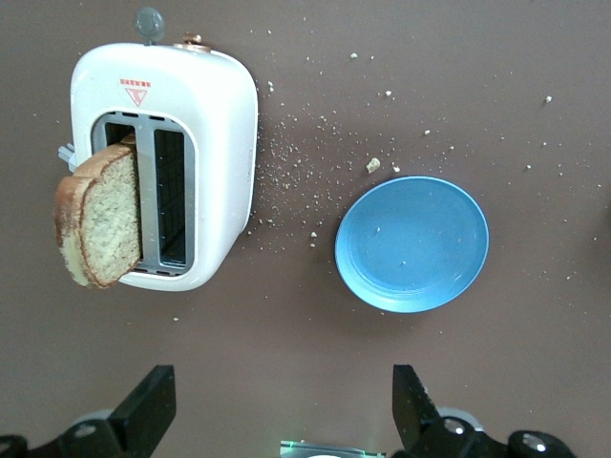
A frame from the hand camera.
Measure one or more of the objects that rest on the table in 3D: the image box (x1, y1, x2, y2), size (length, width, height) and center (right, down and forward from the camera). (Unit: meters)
- blue plate: [335, 177, 489, 313], [0.191, 0.190, 0.021], [0.140, 0.023, 0.494] m

